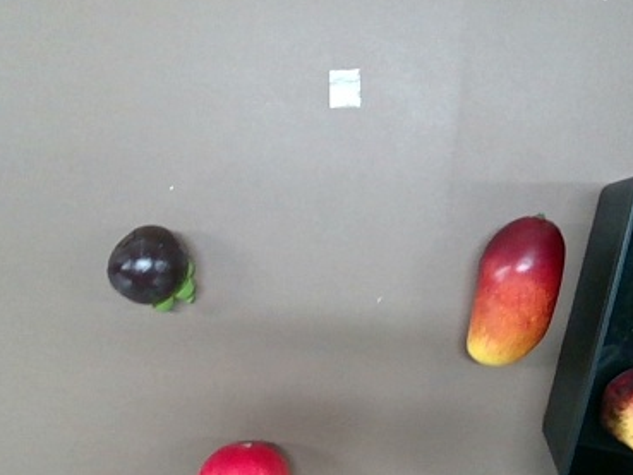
the surface at <417, 108> depth (from camera) (centimeters): 53
the surface at <568, 314> z-depth (centimeters): 54
distance from camera to the surface at <438, 364> (centimeters): 55
straight-line distance the surface at <568, 314> to the surface at <556, 2> (centimeters): 25
the surface at <158, 299> z distance from camera (centimeters): 52
